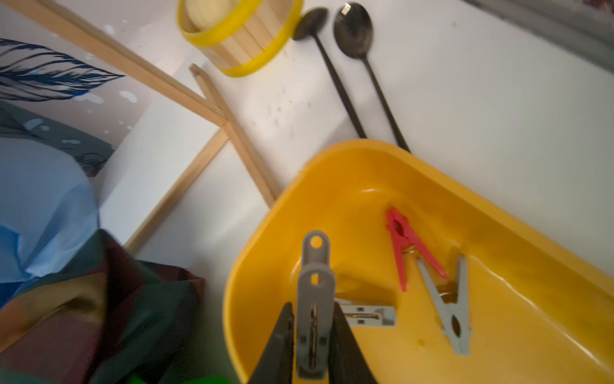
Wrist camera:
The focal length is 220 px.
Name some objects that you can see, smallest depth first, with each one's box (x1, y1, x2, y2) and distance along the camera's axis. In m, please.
yellow plastic tray: [224, 140, 614, 384], 0.125 m
plaid cloth: [0, 230, 204, 384], 0.158 m
red clothespin: [386, 208, 448, 292], 0.161 m
wooden frame: [0, 0, 281, 253], 0.217 m
black spoon: [334, 3, 411, 153], 0.218 m
bamboo steamer basket: [177, 0, 303, 77], 0.250 m
black spoon: [293, 7, 366, 138], 0.250 m

